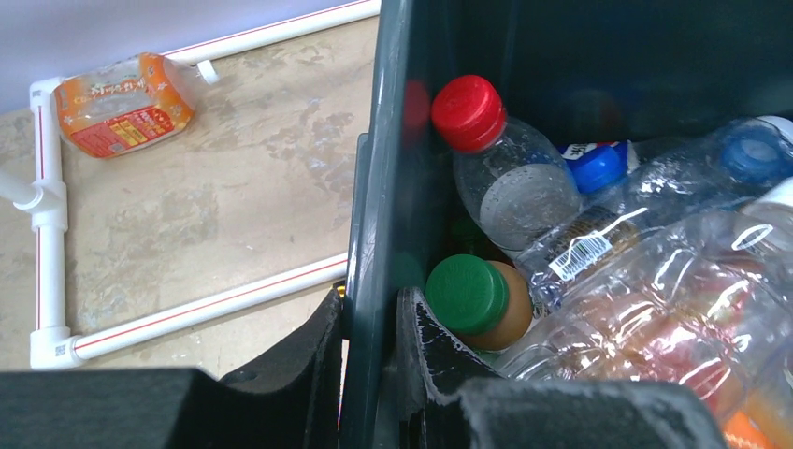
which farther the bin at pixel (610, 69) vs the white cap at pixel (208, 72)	white cap
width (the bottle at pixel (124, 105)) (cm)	11.3
